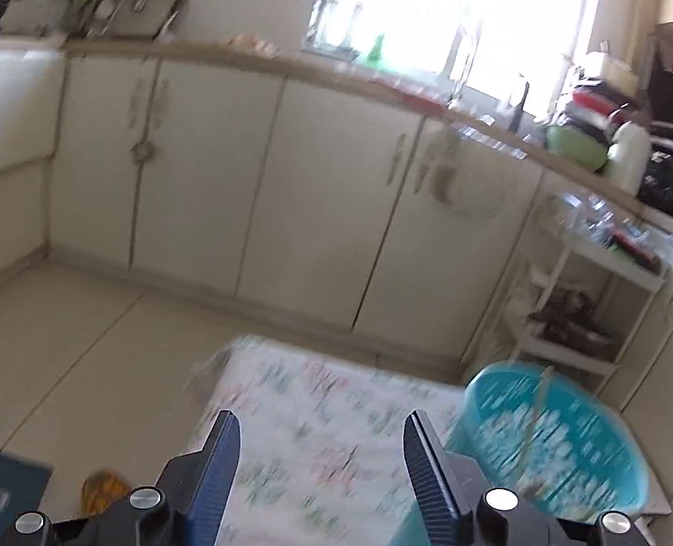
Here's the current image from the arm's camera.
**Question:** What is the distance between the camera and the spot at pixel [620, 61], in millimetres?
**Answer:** 1095 mm.

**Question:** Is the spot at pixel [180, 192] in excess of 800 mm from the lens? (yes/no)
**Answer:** Yes.

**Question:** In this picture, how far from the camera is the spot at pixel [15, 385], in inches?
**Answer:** 28.1 in.

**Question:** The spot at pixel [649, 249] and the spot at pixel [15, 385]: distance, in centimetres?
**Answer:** 161.8 cm.

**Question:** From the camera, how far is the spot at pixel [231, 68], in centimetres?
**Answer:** 96.5 cm.

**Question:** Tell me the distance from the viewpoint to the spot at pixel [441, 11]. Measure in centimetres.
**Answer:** 137.2 cm.

